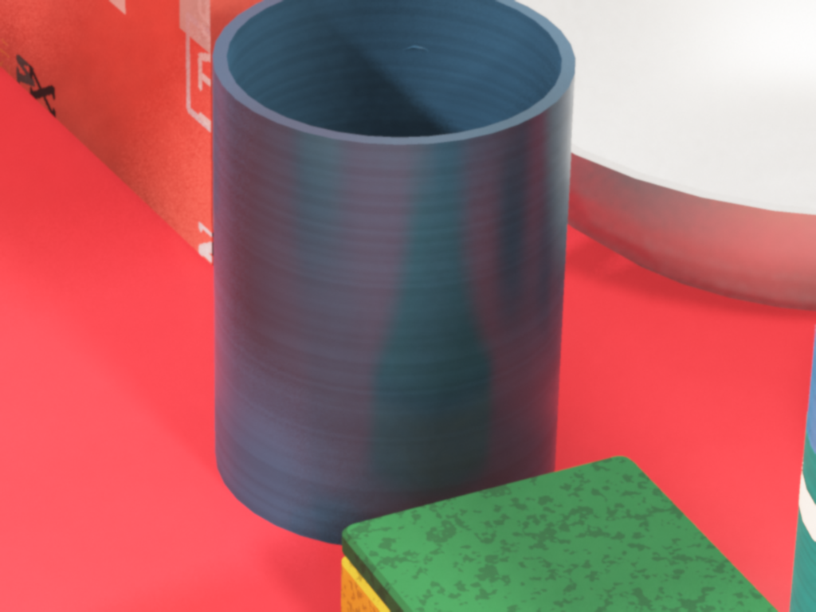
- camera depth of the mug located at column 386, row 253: 77.3 cm
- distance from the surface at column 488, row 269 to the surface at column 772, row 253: 9.0 cm
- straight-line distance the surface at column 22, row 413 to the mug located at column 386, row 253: 12.2 cm
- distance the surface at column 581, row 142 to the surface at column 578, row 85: 2.1 cm
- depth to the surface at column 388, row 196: 76.6 cm
